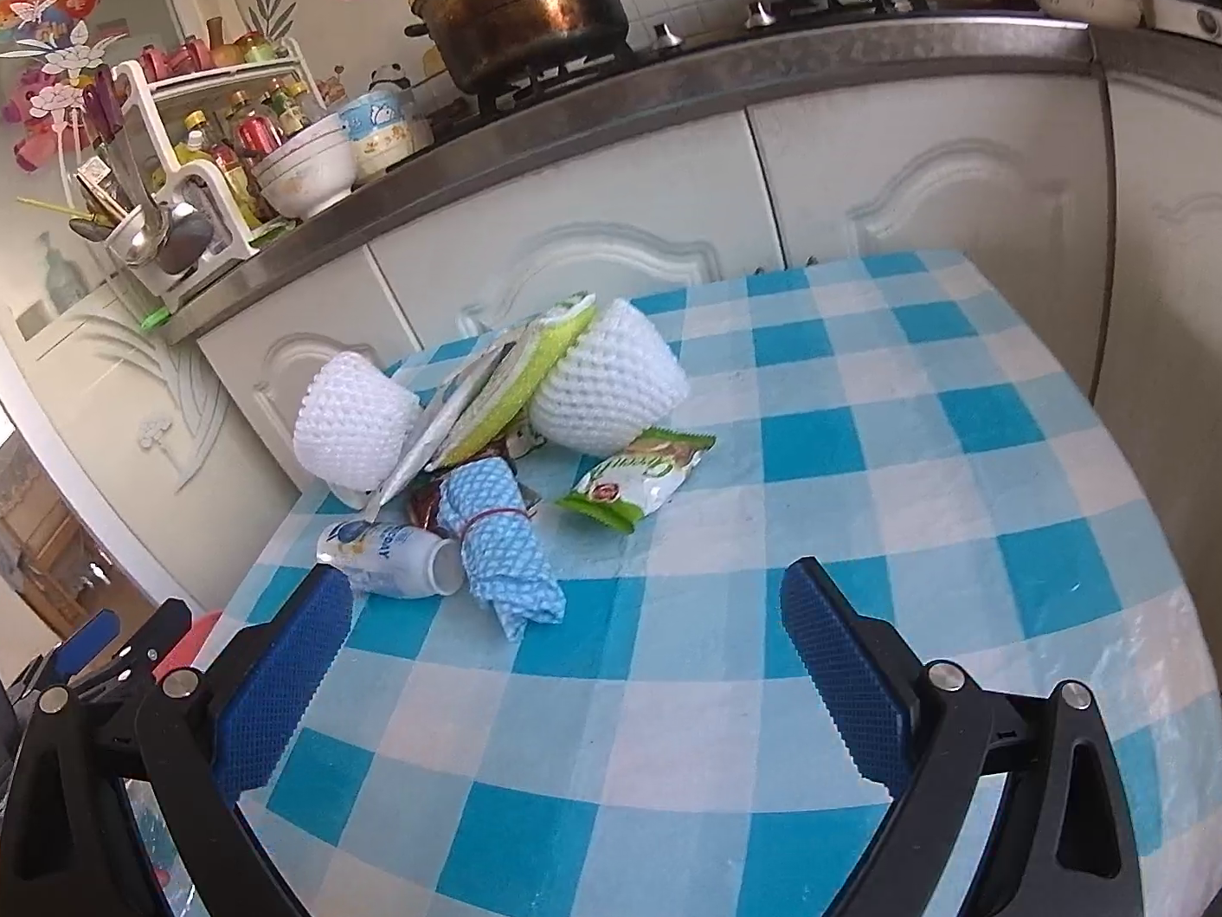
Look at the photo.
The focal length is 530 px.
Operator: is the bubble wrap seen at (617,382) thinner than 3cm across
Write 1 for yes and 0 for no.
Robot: 0
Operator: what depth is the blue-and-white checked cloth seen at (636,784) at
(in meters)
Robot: 0.165m
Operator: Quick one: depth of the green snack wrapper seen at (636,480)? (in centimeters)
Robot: 27.0cm
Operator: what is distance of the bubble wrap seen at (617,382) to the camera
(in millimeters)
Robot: 289mm
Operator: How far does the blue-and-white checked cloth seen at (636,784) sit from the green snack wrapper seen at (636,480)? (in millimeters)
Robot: 149mm
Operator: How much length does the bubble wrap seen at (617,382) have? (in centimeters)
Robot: 8.7cm
